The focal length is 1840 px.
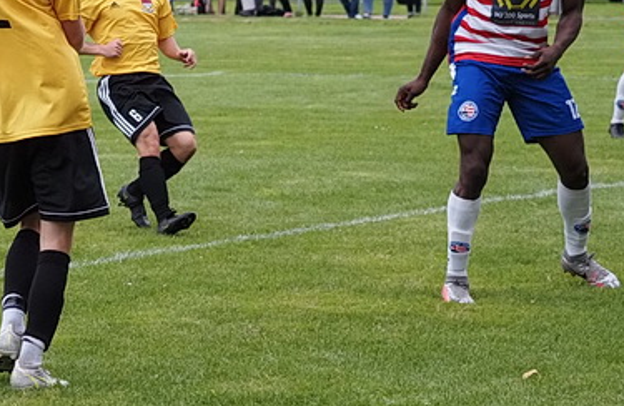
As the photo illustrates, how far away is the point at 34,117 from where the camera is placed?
20.9 feet

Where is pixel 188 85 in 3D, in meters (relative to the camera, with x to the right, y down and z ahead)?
(-1.31, -1.25, 19.53)

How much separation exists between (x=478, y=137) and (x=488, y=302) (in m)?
0.73

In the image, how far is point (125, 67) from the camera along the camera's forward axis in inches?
413

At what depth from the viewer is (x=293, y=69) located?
2183 cm

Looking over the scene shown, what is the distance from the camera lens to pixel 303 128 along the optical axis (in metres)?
15.4

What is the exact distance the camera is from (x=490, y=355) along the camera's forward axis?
23.0 feet

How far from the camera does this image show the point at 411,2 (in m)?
33.2

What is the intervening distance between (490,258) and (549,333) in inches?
73.2

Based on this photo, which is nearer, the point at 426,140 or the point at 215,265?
the point at 215,265

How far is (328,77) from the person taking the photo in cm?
2052

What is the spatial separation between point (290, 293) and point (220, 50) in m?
16.9

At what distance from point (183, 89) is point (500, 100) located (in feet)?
36.8

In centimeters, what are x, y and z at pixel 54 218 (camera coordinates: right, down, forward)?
(-91, 6, 646)

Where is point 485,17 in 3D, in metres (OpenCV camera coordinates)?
(0.76, -0.81, 8.10)

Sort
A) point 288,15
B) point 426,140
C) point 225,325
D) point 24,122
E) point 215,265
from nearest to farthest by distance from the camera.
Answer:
point 24,122 < point 225,325 < point 215,265 < point 426,140 < point 288,15

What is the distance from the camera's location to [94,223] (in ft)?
34.4

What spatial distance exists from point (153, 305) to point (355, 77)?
1274 cm

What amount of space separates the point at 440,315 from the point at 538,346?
0.75m

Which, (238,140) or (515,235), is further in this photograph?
(238,140)

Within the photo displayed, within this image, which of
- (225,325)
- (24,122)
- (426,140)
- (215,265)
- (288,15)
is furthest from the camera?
(288,15)

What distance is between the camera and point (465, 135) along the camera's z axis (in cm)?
812
